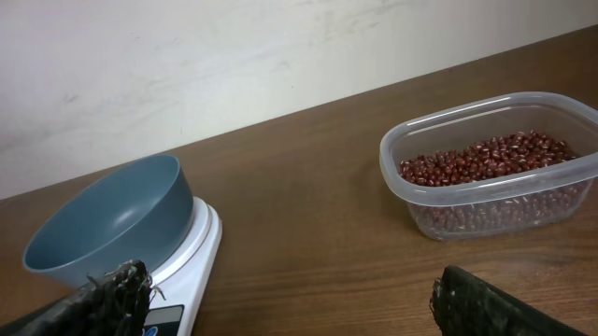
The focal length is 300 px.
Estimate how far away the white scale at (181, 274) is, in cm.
30.0
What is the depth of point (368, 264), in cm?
27.5
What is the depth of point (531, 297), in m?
0.21
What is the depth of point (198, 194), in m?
0.48
